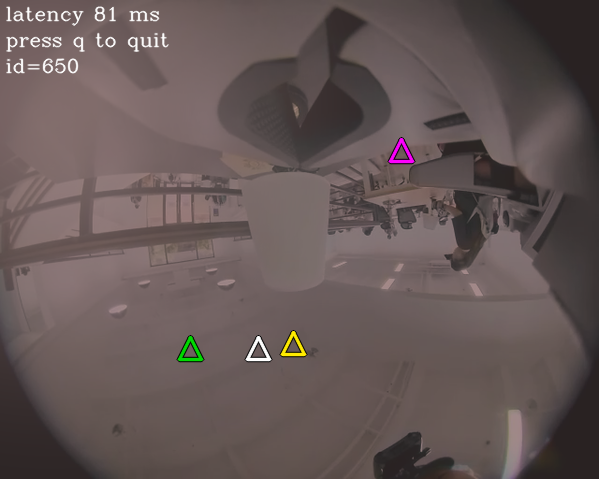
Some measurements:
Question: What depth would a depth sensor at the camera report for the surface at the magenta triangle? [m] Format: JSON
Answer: {"value_m": 1.46}

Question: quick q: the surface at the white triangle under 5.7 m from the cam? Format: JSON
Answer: {"value": true}

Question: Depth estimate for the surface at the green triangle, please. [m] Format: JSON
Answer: {"value_m": 2.26}

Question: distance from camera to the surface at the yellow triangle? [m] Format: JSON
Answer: {"value_m": 2.62}

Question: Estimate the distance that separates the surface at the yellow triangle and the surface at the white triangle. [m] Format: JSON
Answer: {"value_m": 0.75}

